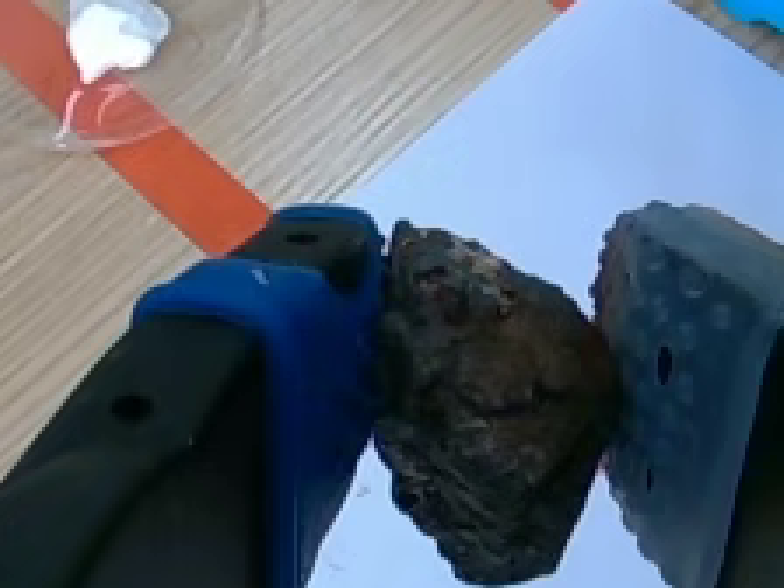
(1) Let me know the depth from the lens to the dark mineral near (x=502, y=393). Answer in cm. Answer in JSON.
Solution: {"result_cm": 13.9}
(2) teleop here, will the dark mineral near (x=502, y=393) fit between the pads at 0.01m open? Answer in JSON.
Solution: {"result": false}
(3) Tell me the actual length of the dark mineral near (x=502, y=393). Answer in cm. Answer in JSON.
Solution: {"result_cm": 3.5}
